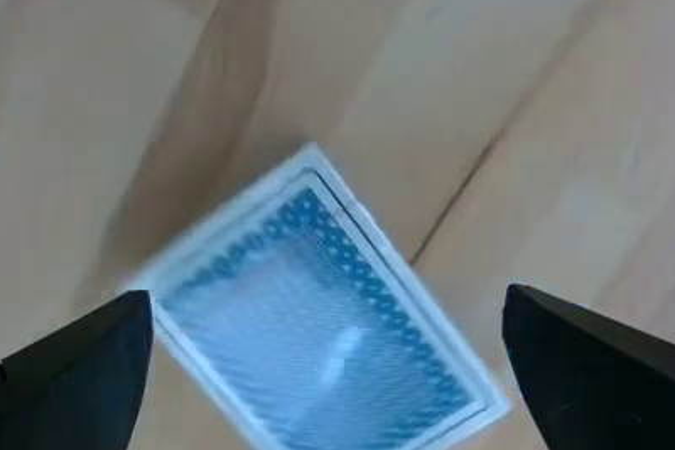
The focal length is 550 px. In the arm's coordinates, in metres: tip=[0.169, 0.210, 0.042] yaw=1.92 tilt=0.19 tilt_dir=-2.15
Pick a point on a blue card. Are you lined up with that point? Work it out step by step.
Blue card: pixel (316, 331)
Spot straight below the gripper: (345, 268)
Offset right in the picture ≈ -0.008 m
Offset up in the picture ≈ -0.018 m
Picture right, in the arm's axes = (cos(yaw), sin(yaw)) = (cos(1.92), sin(1.92)) = (-0.342, 0.940)
Picture up, in the arm's axes = (-sin(yaw), cos(yaw)) = (-0.940, -0.342)
Move = offset right × picture right + offset up × picture up = -0.008 × (-0.342, 0.940) + (-0.018) × (-0.940, -0.342) = (0.020, -0.001) m
New position = tip + move = (0.169, 0.210) + (0.020, -0.001) = (0.189, 0.209) m
Distance to move = √(0.020² + (-0.001)²) = 0.02002 m
Lined up (within 0.02 m)? 0.02002 ≥ 0.02, so no
